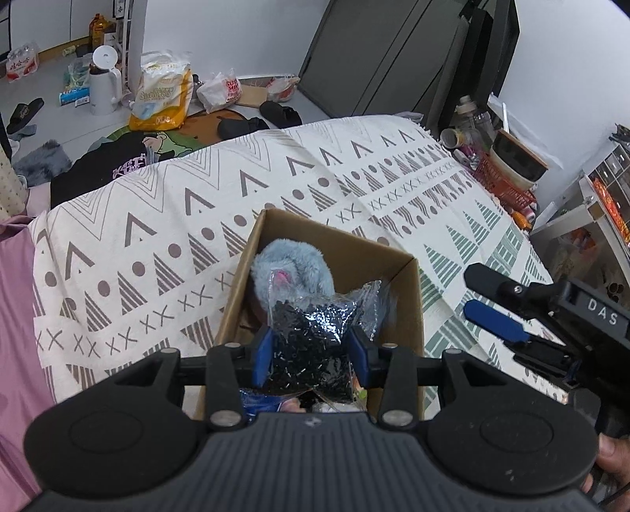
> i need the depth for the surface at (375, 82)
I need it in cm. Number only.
115.4
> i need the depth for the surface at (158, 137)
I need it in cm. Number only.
93.3
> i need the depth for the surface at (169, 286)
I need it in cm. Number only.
28.0
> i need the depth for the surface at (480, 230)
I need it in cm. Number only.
50.4
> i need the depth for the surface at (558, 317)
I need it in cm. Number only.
11.1
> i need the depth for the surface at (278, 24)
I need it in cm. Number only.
104.0
